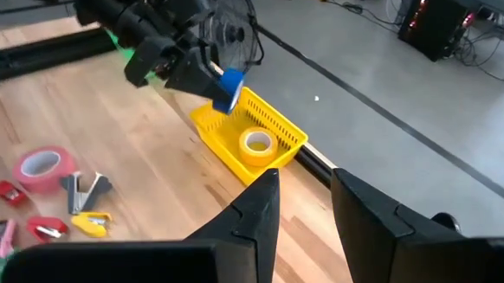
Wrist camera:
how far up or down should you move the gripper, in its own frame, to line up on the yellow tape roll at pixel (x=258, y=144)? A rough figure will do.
down by 13 cm

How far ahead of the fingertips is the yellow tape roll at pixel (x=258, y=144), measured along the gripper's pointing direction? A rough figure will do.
32 cm

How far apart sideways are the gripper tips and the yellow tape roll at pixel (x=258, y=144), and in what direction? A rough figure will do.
left by 5 cm

